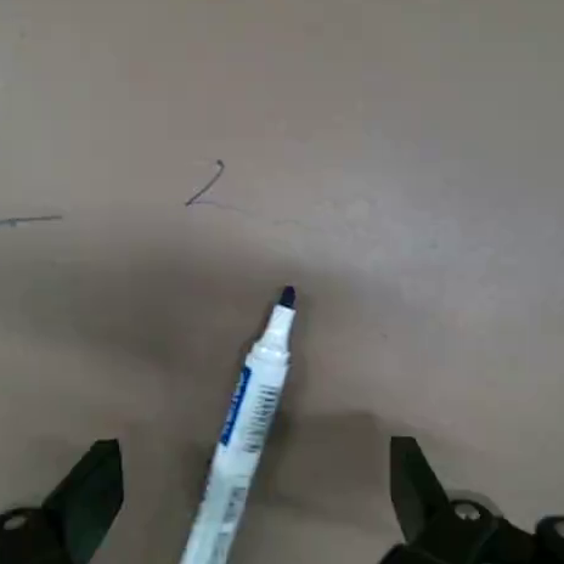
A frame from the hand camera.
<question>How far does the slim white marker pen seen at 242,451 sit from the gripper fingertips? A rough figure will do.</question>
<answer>Something like 1 cm.</answer>
